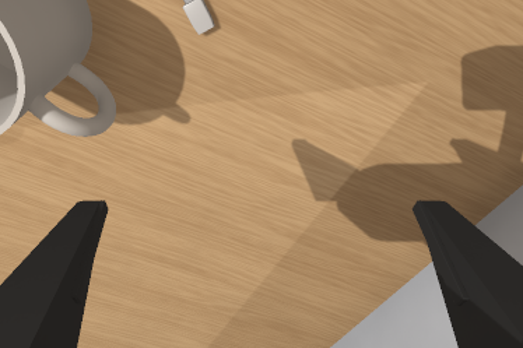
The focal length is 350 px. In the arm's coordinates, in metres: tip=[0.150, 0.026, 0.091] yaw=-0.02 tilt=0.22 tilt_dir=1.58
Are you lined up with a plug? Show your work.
Plug: pixel (196, 11)
Spot straight below the gripper: (244, 65)
Gap right in the picture ≈ -0.030 m
Gap up in the picture ≈ 0.034 m
Picture right, in the arm's axes = (cos(yaw), sin(yaw)) = (cos(-0.02), sin(-0.02)) = (1.000, -0.020)
Picture up, in the arm's axes = (-sin(yaw), cos(yaw)) = (0.020, 1.000)
Move = gap right × picture right + gap up × picture up = -0.030 × (1.000, -0.020) + 0.034 × (0.020, 1.000) = (-0.029, 0.035) m
Goal = tip + move = (0.150, 0.026) + (-0.029, 0.035) = (0.121, 0.061) m
Distance to move = √((-0.029)² + 0.035²) = 0.045 m
Lined up (within 0.02 m)? 0.045 ≥ 0.02, so no
